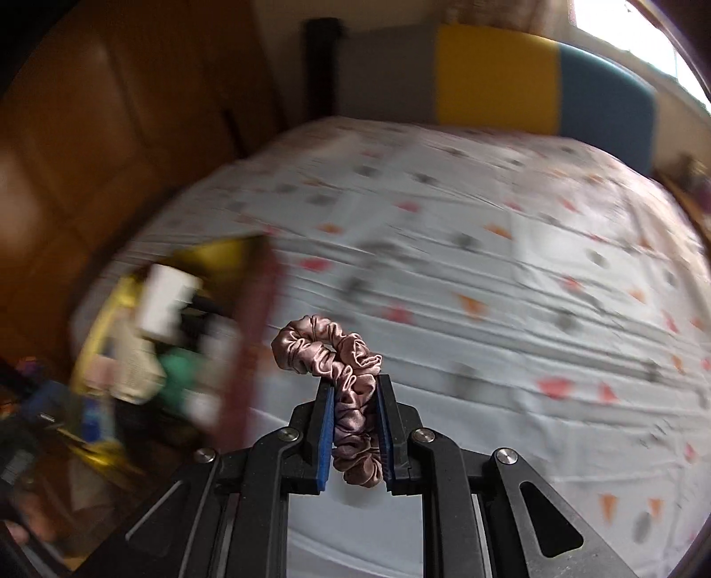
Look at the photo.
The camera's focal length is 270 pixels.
the spotted tablecloth located at (510, 289) or the spot at (390, 128) farther away:
the spot at (390, 128)
the pink scrunchie located at (337, 382) distance to camera:
108 mm
3D dist the spotted tablecloth located at (510, 289) to the pink scrunchie located at (337, 382):
224 mm
the spot at (468, 366) camera distance:
209 mm
depth difference (the spot at (315, 200) farther than the spot at (367, 232)):
71 mm
